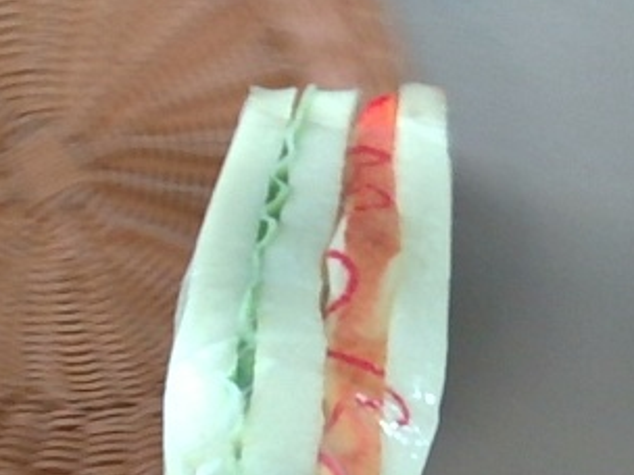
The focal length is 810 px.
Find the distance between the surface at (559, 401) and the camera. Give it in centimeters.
Close to 34.9 centimeters.
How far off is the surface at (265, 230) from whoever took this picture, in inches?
That's 5.8 inches.
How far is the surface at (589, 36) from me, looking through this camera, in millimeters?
The depth is 318 millimeters.
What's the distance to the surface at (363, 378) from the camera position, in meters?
Approximately 0.130 meters.
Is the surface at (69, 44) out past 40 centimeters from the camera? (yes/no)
no
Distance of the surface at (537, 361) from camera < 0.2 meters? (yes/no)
no
